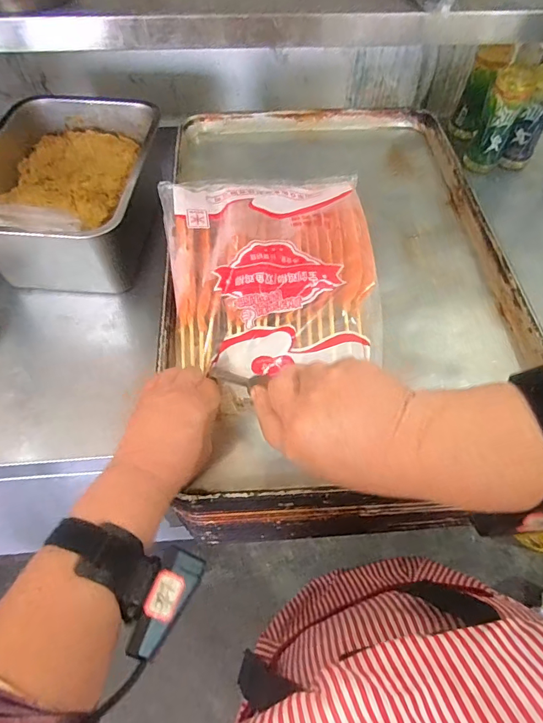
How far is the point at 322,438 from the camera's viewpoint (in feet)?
0.81

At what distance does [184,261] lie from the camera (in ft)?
1.56

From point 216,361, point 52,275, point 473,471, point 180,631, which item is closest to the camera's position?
point 473,471

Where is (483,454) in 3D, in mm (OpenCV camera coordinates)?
(107, 47, 216)

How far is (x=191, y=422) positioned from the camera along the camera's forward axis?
0.35 metres

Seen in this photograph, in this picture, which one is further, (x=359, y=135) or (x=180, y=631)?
(x=180, y=631)

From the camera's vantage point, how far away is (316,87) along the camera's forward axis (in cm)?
98.8

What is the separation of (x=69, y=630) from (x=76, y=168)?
2.553 ft

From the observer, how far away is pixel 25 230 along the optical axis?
0.58 metres

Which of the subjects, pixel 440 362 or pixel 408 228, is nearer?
pixel 440 362

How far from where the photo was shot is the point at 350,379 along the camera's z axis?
0.829 feet

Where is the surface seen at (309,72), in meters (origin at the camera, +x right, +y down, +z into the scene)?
(0.084, -0.644, 0.956)

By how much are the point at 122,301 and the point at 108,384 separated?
0.602ft

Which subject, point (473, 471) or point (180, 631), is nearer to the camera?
point (473, 471)

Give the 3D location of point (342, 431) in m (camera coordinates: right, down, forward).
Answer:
(0.041, 0.040, 0.245)

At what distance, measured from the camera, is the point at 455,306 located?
508mm

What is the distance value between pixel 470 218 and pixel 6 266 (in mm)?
693

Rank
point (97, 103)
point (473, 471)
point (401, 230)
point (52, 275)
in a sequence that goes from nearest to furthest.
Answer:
point (473, 471)
point (401, 230)
point (52, 275)
point (97, 103)

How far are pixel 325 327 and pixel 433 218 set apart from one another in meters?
0.26

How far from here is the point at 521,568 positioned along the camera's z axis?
1195 millimetres

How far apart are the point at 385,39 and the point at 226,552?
4.072 feet

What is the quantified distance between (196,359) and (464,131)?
90.2 cm

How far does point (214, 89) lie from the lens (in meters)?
0.97
